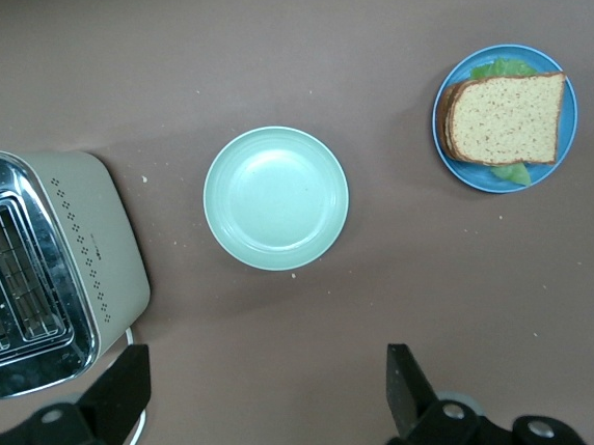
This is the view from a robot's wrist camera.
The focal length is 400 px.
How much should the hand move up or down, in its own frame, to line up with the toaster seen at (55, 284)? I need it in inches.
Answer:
1.7 down
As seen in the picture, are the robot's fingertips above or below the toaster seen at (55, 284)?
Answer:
Below
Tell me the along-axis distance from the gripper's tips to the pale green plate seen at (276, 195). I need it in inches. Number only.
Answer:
16.1
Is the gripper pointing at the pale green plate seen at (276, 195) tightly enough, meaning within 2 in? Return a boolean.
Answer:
True
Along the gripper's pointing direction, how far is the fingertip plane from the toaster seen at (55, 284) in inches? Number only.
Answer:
9.2
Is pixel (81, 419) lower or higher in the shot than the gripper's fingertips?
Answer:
Lower
